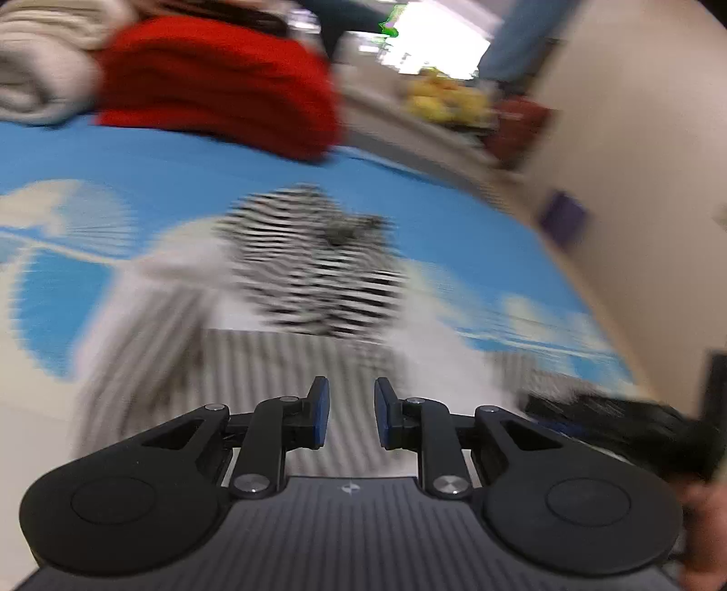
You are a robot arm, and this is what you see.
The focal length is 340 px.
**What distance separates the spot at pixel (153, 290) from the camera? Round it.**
12 inches

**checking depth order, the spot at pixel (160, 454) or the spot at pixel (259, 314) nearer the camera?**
The spot at pixel (160, 454)

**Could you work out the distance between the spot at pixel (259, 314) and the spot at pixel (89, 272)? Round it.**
8 inches

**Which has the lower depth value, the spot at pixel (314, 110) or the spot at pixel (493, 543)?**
The spot at pixel (493, 543)

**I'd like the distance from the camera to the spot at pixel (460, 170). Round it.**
51 inches

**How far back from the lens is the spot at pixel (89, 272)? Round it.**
11 inches

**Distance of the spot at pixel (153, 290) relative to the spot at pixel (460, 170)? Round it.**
51 inches

